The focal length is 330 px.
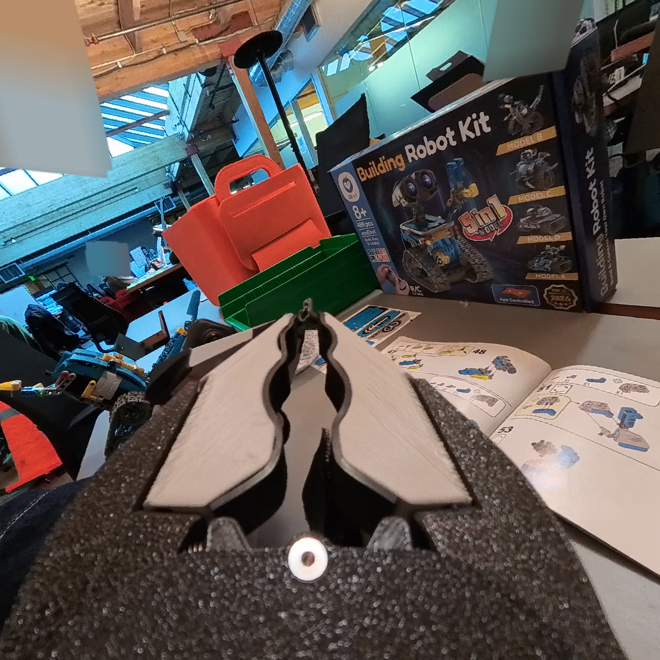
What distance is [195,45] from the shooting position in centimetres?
442.6

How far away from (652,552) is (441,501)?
180 millimetres

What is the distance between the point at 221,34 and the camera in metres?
4.564

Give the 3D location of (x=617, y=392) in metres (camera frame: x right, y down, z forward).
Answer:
(0.197, 0.045, 0.236)

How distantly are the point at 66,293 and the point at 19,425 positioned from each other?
114.0 centimetres

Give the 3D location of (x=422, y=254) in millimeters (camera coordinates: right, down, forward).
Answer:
(126, -102, 472)

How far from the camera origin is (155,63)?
421.0 centimetres

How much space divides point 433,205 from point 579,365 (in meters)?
0.231

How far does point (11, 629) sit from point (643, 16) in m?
3.053

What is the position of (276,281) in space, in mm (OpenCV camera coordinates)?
(-123, -106, 741)

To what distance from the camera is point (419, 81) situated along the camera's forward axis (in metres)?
4.283

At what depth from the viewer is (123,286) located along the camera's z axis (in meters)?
3.003

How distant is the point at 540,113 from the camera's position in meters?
0.276

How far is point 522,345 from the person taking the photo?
13.41 inches

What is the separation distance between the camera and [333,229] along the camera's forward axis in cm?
111.0

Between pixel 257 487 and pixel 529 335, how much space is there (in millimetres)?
360

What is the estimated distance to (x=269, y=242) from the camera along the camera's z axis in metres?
0.742

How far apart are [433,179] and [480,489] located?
1.271 ft
